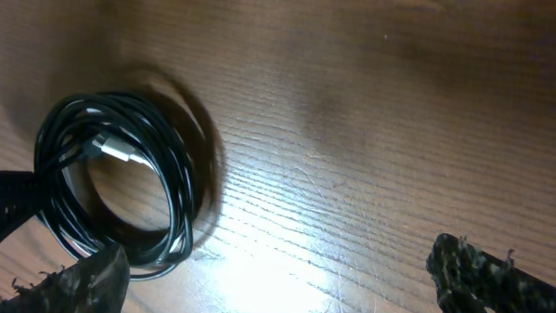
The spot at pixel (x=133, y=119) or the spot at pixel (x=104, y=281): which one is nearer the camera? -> It's the spot at pixel (x=104, y=281).
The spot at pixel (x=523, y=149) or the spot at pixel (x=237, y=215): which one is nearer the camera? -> It's the spot at pixel (x=523, y=149).
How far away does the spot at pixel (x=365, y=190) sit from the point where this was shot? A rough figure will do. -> It's 0.18 m away.
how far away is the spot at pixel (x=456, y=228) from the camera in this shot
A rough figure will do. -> 0.17 m.
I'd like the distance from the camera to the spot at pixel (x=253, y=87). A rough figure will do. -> It's roughly 0.18 m from the lens.
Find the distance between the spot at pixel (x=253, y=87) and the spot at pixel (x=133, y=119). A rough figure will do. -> 0.08 m
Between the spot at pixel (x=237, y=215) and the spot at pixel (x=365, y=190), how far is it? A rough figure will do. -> My estimate is 0.08 m.
